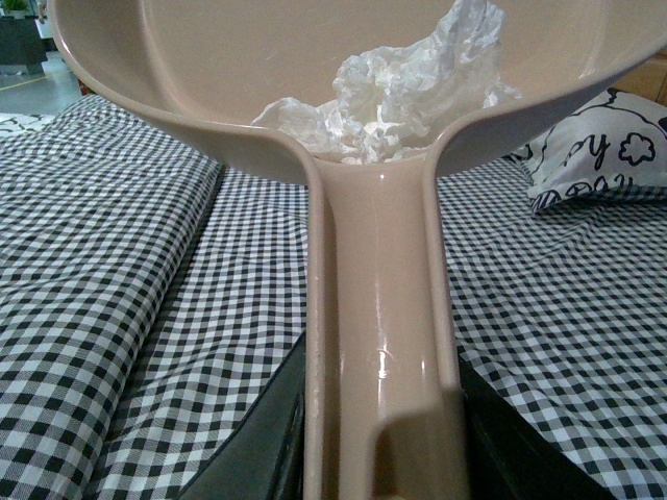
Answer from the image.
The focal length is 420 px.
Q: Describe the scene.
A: A glossy beige dustpan-like scoop fills the foreground, holding a piece of crumpled white material. Behind it is a checked cloth surface, with a printed white pillow on the right. Part of a room's floor is visible at the upper left.
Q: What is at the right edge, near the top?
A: A white pillow with black print
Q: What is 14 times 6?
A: 14 times 6 is 84.
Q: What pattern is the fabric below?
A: The fabric is a black and white checked pattern.
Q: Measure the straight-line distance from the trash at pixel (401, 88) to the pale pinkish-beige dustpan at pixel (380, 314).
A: about 7.0cm
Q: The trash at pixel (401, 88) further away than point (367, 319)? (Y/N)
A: Y
